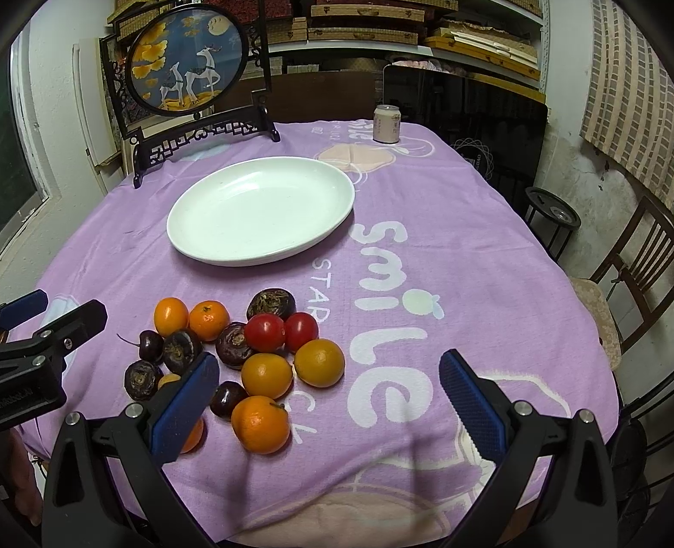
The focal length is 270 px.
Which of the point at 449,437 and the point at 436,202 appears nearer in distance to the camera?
the point at 449,437

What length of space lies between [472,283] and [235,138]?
662mm

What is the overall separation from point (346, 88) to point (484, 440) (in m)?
1.359

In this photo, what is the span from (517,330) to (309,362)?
7.85 inches

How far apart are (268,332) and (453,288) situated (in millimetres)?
187

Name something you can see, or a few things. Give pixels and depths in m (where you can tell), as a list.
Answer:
- drink can (387, 123): 0.532 m
- empty white plate (261, 210): 0.351 m
- wooden chair (627, 272)
- black stand (188, 61)

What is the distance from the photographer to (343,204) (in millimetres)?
325

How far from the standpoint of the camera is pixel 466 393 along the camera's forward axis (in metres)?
0.080

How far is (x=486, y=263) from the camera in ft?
0.912

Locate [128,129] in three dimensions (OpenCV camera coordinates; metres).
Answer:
(-1.202, -0.853, 1.004)

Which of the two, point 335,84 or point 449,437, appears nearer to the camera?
point 449,437

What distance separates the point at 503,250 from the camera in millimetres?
292

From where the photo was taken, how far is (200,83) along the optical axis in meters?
0.451

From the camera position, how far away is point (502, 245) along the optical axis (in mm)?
298

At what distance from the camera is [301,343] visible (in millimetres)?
197

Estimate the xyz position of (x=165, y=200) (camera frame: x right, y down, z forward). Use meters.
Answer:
(-0.314, -0.136, 0.398)

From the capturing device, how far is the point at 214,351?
0.208m

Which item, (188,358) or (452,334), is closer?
(188,358)
